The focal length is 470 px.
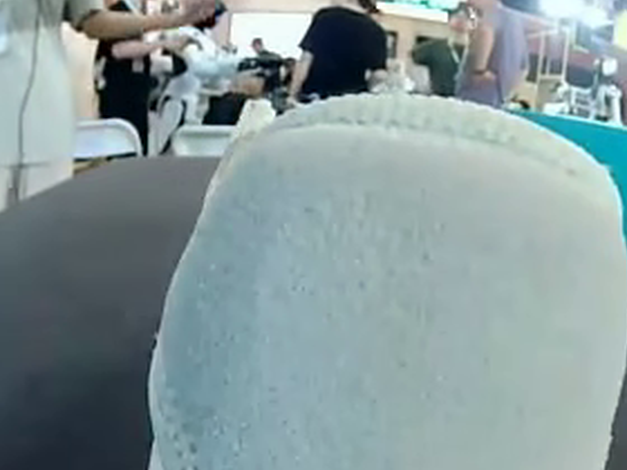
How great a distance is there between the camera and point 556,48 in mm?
4649

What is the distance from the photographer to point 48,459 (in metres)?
0.142

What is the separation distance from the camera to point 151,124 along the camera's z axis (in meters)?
3.159

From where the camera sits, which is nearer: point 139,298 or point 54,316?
point 54,316

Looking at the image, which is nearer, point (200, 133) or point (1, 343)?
point (1, 343)

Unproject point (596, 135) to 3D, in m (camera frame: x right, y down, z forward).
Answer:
(0.249, -0.103, 0.366)

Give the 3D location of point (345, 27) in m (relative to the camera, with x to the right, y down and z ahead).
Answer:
(0.128, -0.919, 1.929)

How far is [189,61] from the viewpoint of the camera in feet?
9.526

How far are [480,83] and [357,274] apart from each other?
279.8 cm

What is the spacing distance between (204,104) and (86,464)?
10.874 ft

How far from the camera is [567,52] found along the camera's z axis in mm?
4552

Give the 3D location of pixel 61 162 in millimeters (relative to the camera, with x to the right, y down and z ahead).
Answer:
(-628, -214, 1068)

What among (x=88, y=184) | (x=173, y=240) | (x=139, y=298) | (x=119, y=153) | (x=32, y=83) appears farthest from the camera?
(x=119, y=153)

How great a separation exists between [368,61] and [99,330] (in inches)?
76.35

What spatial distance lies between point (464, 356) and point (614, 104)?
182.83 inches

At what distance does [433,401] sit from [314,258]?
0.86 inches

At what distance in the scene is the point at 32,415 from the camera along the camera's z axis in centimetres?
16.6

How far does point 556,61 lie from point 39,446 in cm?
570.7

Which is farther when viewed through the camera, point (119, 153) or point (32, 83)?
point (119, 153)

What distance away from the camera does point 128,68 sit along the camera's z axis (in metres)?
2.635

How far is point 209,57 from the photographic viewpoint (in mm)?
2933

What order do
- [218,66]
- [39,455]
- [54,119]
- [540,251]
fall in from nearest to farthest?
[540,251], [39,455], [54,119], [218,66]

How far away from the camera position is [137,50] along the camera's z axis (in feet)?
8.283
